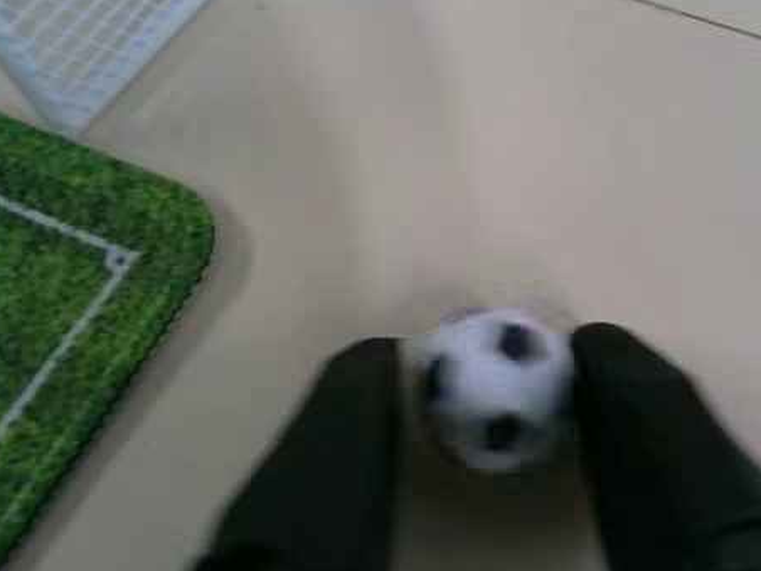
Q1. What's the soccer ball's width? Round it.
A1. 2 centimeters

